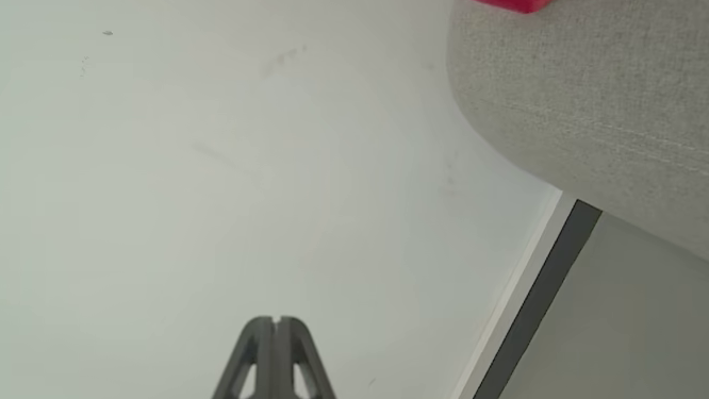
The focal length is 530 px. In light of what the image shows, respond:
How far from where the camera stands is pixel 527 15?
0.316 meters

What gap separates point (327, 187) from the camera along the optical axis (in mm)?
588

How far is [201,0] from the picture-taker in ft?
1.679

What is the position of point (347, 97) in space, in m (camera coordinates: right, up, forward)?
(-0.010, 0.104, 0.568)

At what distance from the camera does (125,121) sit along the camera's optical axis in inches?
20.45

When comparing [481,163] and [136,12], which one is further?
[481,163]

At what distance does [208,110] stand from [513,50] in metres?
0.316

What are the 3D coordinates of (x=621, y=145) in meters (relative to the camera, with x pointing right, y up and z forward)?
(0.118, 0.023, 0.256)

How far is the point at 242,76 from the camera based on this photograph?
21.14 inches

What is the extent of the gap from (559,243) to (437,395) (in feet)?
0.831

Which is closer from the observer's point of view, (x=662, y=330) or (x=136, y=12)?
(x=136, y=12)

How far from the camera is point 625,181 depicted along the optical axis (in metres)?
0.270

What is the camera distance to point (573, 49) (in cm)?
27.8

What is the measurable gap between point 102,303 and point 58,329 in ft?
0.213

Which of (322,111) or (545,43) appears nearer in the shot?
(545,43)

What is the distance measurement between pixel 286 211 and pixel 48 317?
30.6cm

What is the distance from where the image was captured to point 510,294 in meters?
0.679

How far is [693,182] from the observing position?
223 mm

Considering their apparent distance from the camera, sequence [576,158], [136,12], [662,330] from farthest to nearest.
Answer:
[662,330] → [136,12] → [576,158]

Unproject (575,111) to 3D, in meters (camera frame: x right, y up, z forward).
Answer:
(0.107, 0.042, 0.282)

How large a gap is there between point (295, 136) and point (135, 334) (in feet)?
0.982

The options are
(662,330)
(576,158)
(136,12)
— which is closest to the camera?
(576,158)

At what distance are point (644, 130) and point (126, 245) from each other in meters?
0.491
